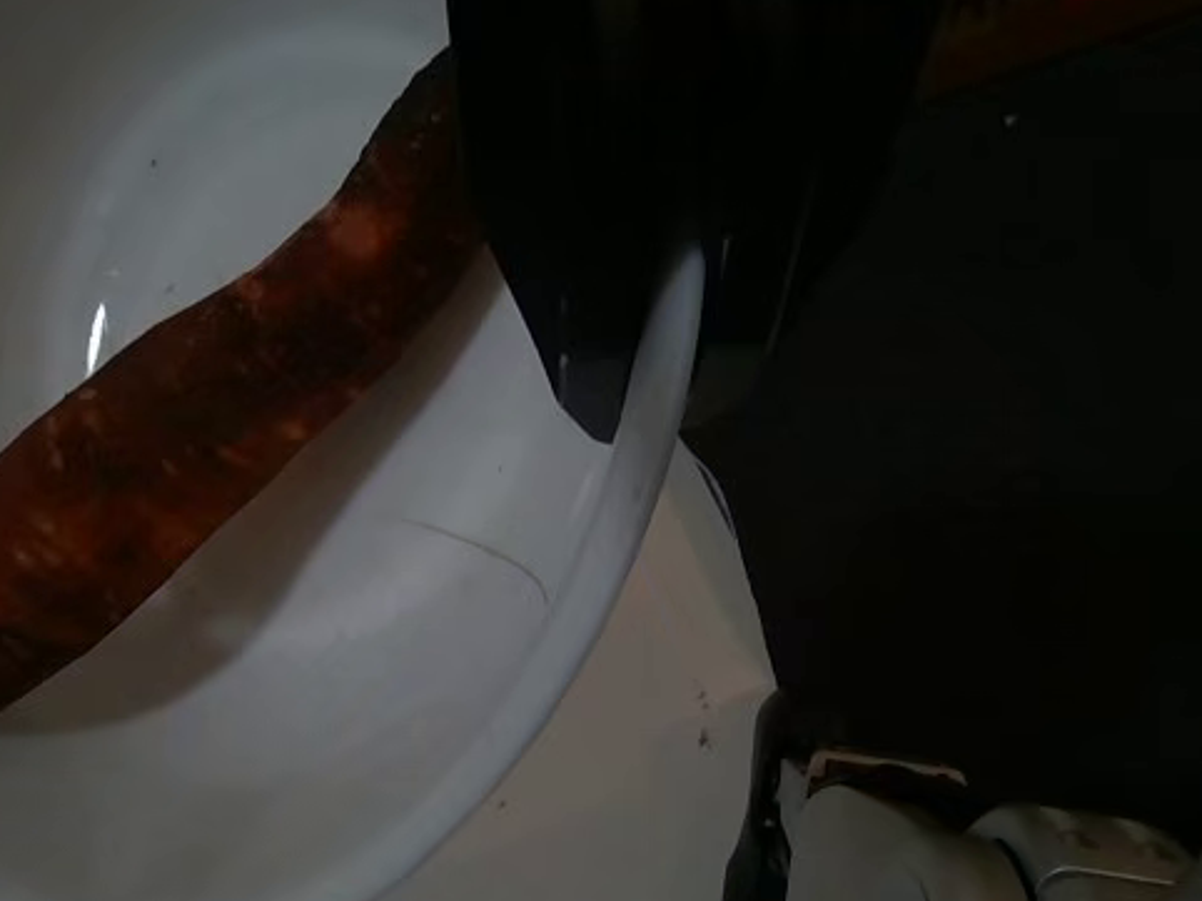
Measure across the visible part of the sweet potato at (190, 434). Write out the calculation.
True size ≈ 2.7 cm
Opposite edges: (118, 355), (250, 501)
Size in the image = sqrt((250 - 118)^2 + (501 - 355)^2) = 197 px
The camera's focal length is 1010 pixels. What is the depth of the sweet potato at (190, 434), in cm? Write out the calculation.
Distance from the camera = focal length * true size / size in the image = 1010 * 2.7 / 197 = 13.8 cm
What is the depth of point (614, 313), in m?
0.076
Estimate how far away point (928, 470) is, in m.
0.624
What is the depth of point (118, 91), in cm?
15.3
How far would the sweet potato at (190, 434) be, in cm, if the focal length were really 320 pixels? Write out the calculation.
Distance from the camera = focal length * true size / size in the image = 320 * 2.7 / 197 = 4.4 cm
